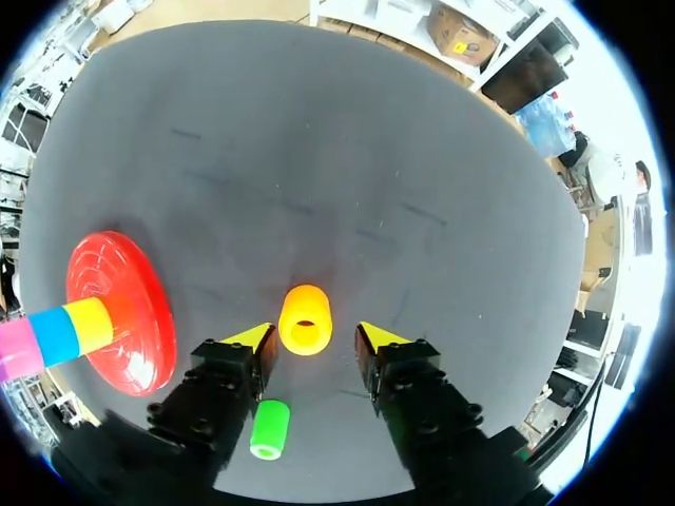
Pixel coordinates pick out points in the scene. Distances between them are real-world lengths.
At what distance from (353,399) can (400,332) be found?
2.90 inches

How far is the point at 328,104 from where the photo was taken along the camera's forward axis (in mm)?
162

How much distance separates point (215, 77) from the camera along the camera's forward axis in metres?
0.154

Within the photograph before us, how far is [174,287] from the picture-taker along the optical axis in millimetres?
152

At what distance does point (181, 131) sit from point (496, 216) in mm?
310

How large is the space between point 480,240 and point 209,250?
0.765 feet

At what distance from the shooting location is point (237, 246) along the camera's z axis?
157mm

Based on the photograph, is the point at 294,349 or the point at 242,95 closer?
the point at 294,349

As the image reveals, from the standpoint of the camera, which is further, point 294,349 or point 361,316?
point 361,316

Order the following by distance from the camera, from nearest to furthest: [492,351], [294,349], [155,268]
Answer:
1. [294,349]
2. [155,268]
3. [492,351]

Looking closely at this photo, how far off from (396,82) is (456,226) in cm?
14.8

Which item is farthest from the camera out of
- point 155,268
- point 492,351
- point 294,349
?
point 492,351

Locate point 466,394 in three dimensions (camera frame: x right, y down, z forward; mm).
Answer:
(161, 168, 171)

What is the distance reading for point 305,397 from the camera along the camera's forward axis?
0.159 m

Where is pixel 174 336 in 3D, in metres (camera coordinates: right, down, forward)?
(-0.130, 0.079, 0.151)

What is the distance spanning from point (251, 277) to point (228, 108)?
0.148 metres

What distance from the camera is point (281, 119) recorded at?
159 millimetres

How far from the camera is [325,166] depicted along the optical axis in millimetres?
161

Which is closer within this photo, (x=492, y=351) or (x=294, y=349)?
(x=294, y=349)

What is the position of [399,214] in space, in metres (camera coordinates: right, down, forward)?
(0.058, -0.024, 0.165)

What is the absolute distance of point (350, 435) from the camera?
0.530 ft

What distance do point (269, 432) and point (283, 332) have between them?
0.094 m

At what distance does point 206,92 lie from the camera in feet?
0.505
